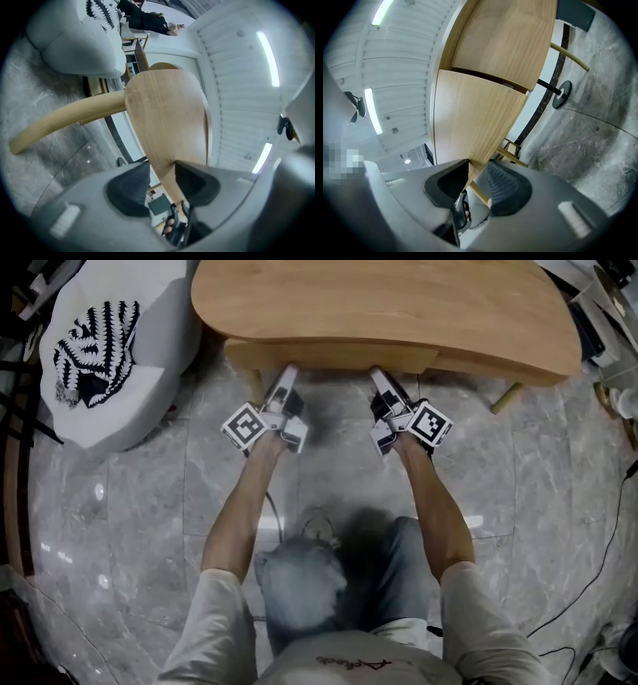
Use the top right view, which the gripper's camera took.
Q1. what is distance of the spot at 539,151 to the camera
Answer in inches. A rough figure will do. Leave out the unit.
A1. 18

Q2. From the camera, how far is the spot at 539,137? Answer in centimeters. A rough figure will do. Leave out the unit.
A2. 57

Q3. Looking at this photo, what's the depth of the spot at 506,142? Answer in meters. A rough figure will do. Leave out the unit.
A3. 1.20

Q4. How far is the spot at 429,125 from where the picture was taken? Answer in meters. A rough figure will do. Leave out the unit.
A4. 2.65

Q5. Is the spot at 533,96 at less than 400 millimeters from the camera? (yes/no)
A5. No.

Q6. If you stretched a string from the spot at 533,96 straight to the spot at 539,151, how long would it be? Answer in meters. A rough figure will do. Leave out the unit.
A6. 0.73

